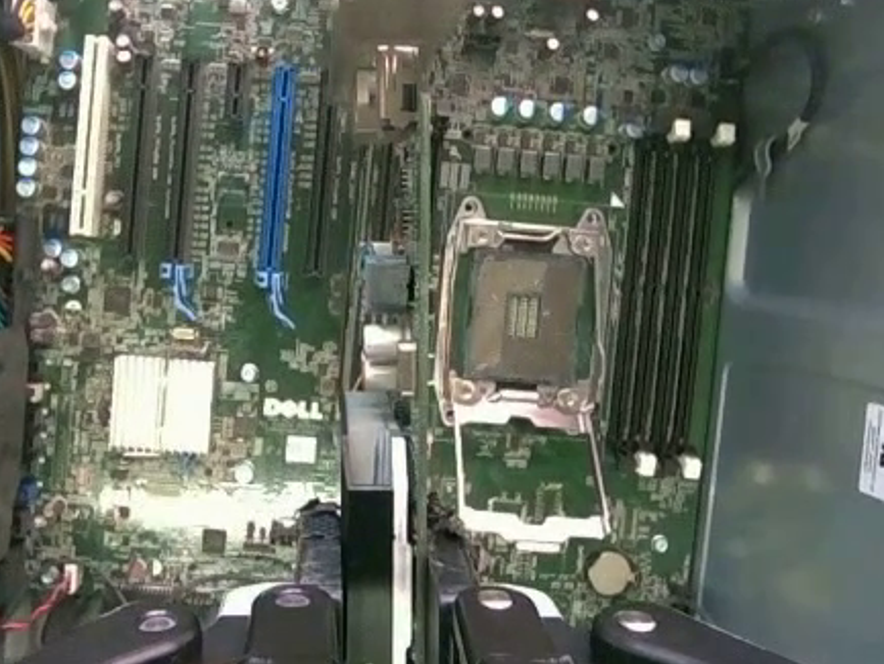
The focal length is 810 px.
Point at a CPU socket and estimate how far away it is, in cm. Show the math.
Pixel: (525, 285)
Edge pixels: (516, 418), (529, 224)
Size in the image = sqrt((529 - 516)^2 + (418 - 224)^2) = 194 px
True size ≈ 8.6 cm
Distance from the camera = focal length * true size / size in the image = 810 * 8.6 / 194 = 35.9 cm
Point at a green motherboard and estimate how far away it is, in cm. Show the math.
Pixel: (199, 325)
Edge pixels: (41, 271), (718, 297)
Size in the image = sqrt((718 - 41)^2 + (297 - 271)^2) = 677 px
True size ≈ 30.5 cm
Distance from the camera = focal length * true size / size in the image = 810 * 30.5 / 677 = 36.5 cm
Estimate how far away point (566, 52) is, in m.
0.360
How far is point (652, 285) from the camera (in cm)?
36.3
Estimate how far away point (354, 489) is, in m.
0.135
